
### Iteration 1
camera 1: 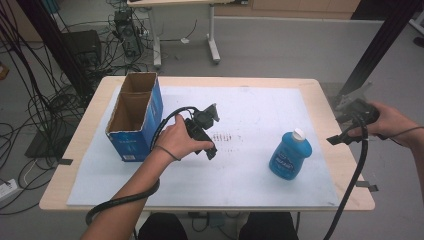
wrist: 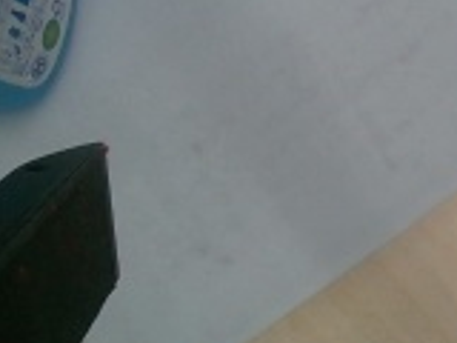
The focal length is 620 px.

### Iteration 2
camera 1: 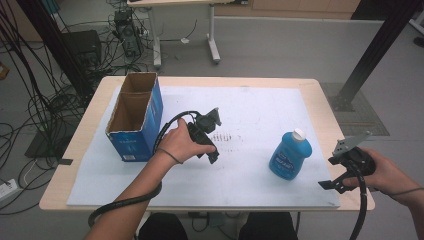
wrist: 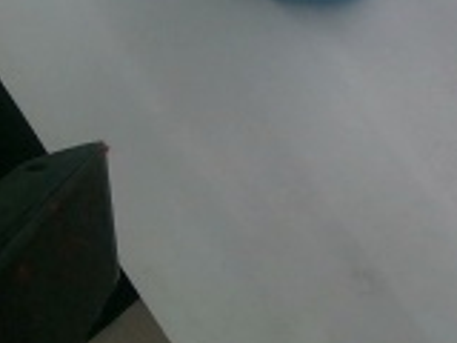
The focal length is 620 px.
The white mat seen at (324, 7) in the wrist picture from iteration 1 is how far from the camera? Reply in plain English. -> I'd say 25cm.
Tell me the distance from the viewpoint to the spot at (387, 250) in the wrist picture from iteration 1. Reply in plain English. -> It's roughly 24cm from the lens.
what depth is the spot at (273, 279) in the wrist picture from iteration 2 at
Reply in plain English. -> About 21cm from the camera.
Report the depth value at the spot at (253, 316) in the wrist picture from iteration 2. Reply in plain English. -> It's about 21cm away.
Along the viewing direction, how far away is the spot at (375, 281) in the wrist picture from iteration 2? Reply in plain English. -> About 20cm from the camera.
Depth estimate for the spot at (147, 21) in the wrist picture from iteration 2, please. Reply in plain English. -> It's 23cm away.
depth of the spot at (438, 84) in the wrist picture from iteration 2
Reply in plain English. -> 20cm from the camera.
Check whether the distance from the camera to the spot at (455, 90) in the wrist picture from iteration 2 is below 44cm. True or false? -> True.
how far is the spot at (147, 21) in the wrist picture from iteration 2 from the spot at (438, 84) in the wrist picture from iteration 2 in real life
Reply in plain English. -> Approximately 11cm.
